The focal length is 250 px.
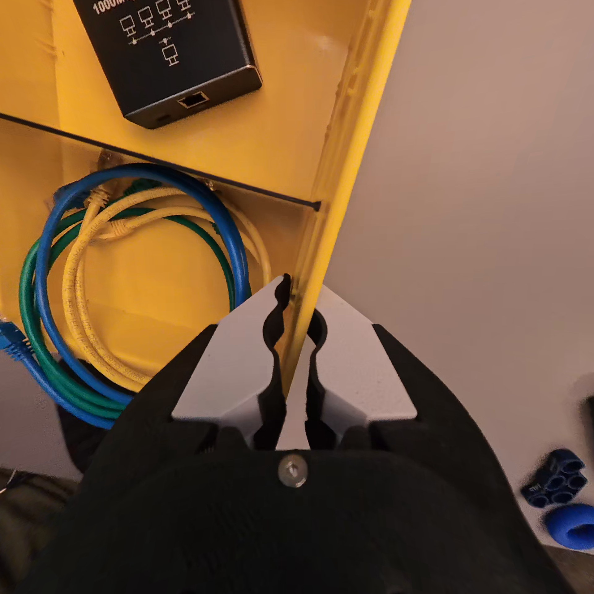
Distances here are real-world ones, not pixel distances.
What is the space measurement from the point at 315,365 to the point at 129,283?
7.94 inches

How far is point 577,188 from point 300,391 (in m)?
0.264

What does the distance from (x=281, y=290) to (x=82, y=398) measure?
7.13 inches

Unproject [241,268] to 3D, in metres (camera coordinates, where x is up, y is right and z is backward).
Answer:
(0.018, -0.035, -0.156)

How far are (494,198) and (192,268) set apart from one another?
0.232m

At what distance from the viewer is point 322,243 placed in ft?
0.315

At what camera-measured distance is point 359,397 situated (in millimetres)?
69

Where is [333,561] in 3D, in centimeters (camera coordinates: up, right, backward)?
(-4.2, 0.6, -4.0)

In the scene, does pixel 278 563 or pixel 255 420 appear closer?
pixel 278 563

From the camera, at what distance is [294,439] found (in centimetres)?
26.8

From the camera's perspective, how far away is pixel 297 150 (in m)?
0.168

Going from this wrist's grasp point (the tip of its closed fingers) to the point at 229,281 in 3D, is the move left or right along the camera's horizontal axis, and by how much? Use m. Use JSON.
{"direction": "left", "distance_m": 0.049}

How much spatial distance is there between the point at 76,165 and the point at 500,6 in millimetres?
288

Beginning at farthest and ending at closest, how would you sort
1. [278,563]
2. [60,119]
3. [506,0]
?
[60,119] > [506,0] > [278,563]

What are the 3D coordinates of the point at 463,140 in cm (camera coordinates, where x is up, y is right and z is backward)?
(10.4, 11.0, -16.6)

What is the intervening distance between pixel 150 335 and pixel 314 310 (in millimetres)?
171

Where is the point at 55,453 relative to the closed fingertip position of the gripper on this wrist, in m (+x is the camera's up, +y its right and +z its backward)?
(-0.201, -0.291, -0.148)

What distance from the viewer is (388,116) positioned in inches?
6.44

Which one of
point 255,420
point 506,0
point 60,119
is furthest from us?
point 60,119

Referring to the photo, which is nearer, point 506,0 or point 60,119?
point 506,0

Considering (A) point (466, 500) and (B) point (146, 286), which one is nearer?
(A) point (466, 500)

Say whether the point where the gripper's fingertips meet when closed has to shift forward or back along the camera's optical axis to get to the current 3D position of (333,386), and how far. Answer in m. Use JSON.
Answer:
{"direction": "back", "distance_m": 0.082}

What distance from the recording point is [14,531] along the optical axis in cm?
32.4

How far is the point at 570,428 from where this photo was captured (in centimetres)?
25.4

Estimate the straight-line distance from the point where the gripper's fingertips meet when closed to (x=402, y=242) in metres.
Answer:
0.095

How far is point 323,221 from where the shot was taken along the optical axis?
102 millimetres

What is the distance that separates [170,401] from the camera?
6.8 centimetres
